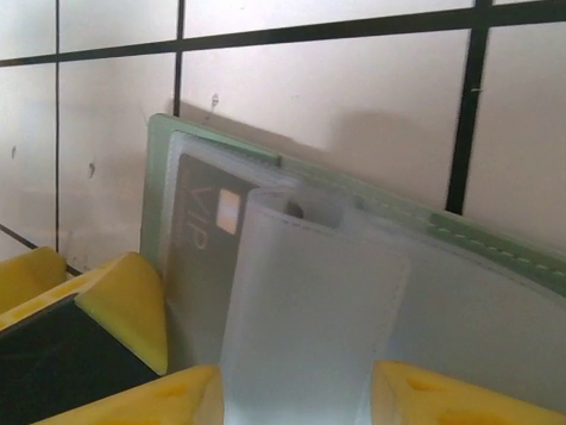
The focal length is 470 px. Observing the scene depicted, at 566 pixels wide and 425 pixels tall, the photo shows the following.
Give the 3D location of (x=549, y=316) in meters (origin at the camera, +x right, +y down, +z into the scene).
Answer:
(0.045, 0.017, 0.078)

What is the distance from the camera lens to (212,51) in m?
0.14

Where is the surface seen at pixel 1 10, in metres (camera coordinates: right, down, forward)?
(-0.162, -0.117, 0.270)

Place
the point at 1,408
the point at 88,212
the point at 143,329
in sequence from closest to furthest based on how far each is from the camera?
the point at 1,408 < the point at 143,329 < the point at 88,212

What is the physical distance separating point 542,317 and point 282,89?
8.2 cm

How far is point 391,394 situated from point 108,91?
6.48 inches

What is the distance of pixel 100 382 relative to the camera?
122 mm

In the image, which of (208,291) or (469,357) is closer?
(469,357)

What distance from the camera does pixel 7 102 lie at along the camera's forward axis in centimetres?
27.3

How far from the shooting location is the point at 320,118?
0.387 ft

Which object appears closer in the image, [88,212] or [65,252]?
[88,212]

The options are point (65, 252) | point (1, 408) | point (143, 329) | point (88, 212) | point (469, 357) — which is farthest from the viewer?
point (65, 252)

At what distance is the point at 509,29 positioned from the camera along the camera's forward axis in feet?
0.28

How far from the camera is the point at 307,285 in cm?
10.0

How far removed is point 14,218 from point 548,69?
0.29 metres

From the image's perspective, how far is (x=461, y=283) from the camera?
0.283 feet

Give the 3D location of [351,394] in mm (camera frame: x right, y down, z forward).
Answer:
(14, 38, 99)

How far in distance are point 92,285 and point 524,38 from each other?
117 millimetres

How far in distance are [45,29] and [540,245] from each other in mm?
238

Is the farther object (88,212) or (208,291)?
(88,212)

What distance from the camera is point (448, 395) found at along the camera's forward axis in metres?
0.07

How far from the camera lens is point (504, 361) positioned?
0.269 feet

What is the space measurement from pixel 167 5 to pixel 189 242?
8.1 centimetres
